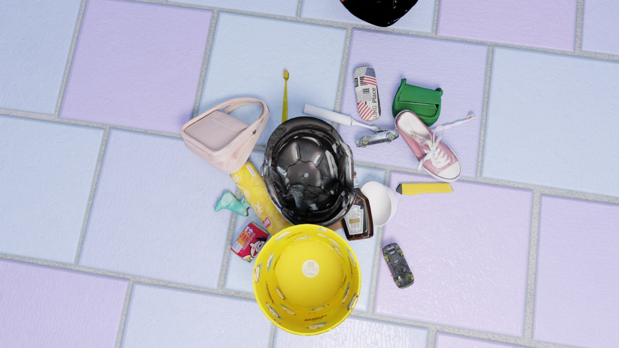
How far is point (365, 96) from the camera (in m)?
1.210
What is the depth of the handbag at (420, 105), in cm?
121.5
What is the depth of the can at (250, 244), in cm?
116.3
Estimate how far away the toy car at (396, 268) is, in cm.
115.1
